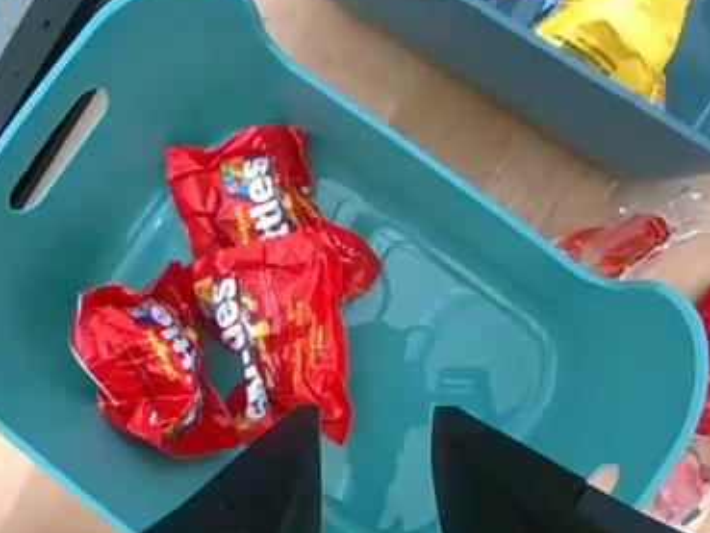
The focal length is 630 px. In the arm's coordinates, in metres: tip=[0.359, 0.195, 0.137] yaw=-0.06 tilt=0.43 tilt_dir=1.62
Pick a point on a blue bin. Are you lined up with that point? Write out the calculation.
Blue bin: at (491, 329)
Where the gripper would land: (378, 398)
Gap right in the picture ≈ 0.045 m
Gap up in the picture ≈ 0.026 m
Picture right, in the arm's axes = (cos(yaw), sin(yaw)) = (cos(-0.06), sin(-0.06)) = (0.998, -0.060)
Picture up, in the arm's axes = (-sin(yaw), cos(yaw)) = (0.060, 0.998)
Move = gap right * picture right + gap up * picture up = 0.045 * (0.998, -0.060) + 0.026 * (0.060, 0.998) = (0.046, 0.023) m
New position = tip + move = (0.359, 0.195) + (0.046, 0.023) = (0.405, 0.218) m
Distance to move = sqrt(0.046^2 + 0.023^2) = 0.051 m
Lined up (within 0.02 m)? 0.051 >= 0.02, so no
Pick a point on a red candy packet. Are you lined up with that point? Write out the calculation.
Red candy packet: at (137, 345)
Where the gripper would land: (378, 398)
Gap right in the picture ≈ -0.079 m
Gap up in the picture ≈ 0.019 m
Picture right, in the arm's axes = (cos(yaw), sin(yaw)) = (cos(-0.06), sin(-0.06)) = (0.998, -0.060)
Picture up, in the arm's axes = (-sin(yaw), cos(yaw)) = (0.060, 0.998)
Move = gap right * picture right + gap up * picture up = -0.079 * (0.998, -0.060) + 0.019 * (0.060, 0.998) = (-0.078, 0.024) m
New position = tip + move = (0.359, 0.195) + (-0.078, 0.024) = (0.281, 0.219) m
Distance to move = sqrt((-0.078)^2 + 0.024^2) = 0.082 m
Lined up (within 0.02 m)? 0.082 >= 0.02, so no
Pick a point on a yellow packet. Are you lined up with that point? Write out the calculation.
Yellow packet: at (616, 22)
Where the gripper would land: (378, 398)
Gap right in the picture ≈ 0.084 m
Gap up in the picture ≈ 0.130 m
Picture right, in the arm's axes = (cos(yaw), sin(yaw)) = (cos(-0.06), sin(-0.06)) = (0.998, -0.060)
Picture up, in the arm's axes = (-sin(yaw), cos(yaw)) = (0.060, 0.998)
Move = gap right * picture right + gap up * picture up = 0.084 * (0.998, -0.060) + 0.130 * (0.060, 0.998) = (0.092, 0.125) m
New position = tip + move = (0.359, 0.195) + (0.092, 0.125) = (0.451, 0.320) m
Distance to move = sqrt(0.092^2 + 0.125^2) = 0.155 m
Lined up (within 0.02 m)? 0.155 >= 0.02, so no
